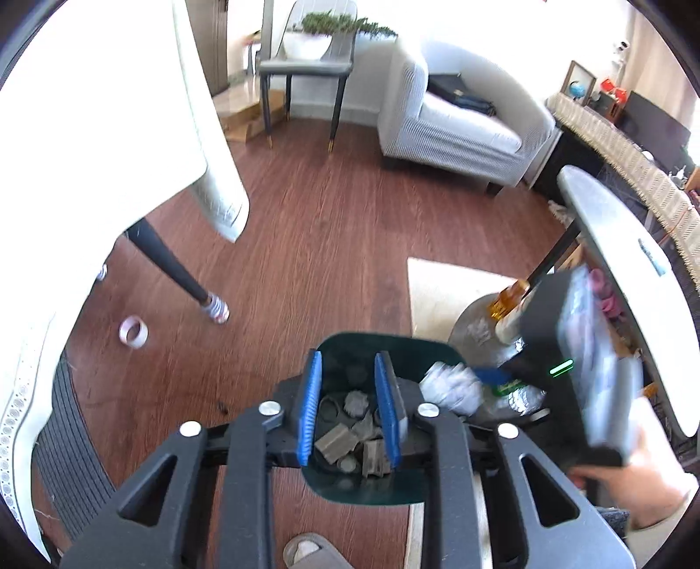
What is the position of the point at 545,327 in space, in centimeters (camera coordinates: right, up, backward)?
(8.4, -1.6, -9.1)

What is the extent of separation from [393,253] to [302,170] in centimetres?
55.3

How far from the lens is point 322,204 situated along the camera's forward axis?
36.33 inches

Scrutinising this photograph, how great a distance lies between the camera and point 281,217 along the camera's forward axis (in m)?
0.86

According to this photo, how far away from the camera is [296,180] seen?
3.262ft

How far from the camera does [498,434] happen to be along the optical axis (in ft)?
0.20

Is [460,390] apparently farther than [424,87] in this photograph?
No

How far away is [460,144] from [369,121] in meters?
0.75

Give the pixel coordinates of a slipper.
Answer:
(306, 552)

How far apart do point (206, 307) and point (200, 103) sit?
0.45 m

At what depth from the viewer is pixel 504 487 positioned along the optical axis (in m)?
0.05

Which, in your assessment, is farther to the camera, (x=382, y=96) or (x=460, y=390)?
(x=382, y=96)

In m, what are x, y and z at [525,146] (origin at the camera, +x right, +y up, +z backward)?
(0.763, 0.615, -0.843)

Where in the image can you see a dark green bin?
(363, 493)

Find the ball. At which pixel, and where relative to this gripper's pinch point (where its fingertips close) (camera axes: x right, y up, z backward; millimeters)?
[451,388], offset (91, -51, -82)

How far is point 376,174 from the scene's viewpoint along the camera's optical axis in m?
1.08

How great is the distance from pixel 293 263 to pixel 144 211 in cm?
54.9

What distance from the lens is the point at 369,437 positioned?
497mm

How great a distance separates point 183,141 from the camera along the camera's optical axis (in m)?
0.21

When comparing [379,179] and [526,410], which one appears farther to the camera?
[379,179]
